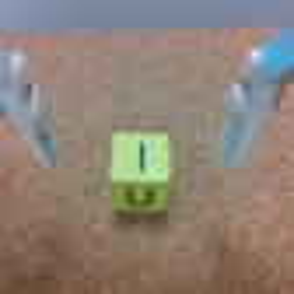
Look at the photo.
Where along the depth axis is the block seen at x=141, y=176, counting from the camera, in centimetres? I'd estimate 20.6 cm.
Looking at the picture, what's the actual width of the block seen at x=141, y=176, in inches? It measures about 1.3 in.
